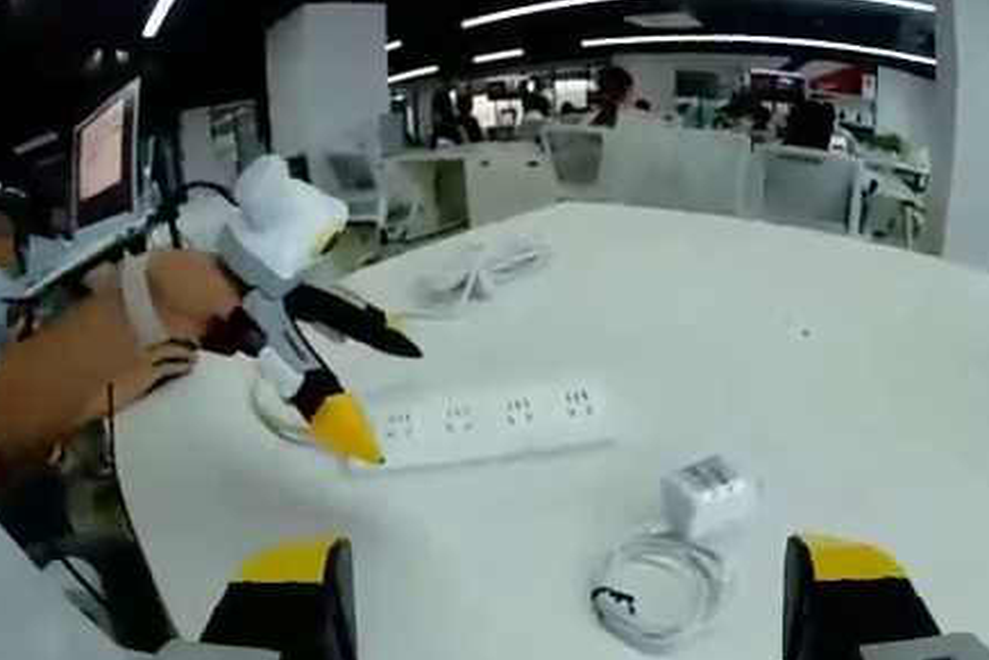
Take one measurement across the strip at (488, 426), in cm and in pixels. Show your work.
True span: about 5.2 cm
Edge pixels: (484, 390), (492, 458)
Span in pixels = sqrt((492 - 484)^2 + (458 - 390)^2) = 68 px
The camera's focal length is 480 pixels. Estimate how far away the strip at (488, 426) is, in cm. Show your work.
Depth = focal length * true span / span in pixels = 480 * 5.2 / 68 = 36.7 cm
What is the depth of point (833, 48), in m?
3.893
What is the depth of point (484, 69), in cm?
483.2
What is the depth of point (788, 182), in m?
1.676
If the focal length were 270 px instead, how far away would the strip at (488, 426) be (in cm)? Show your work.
Depth = focal length * true span / span in pixels = 270 * 5.2 / 68 = 20.6 cm
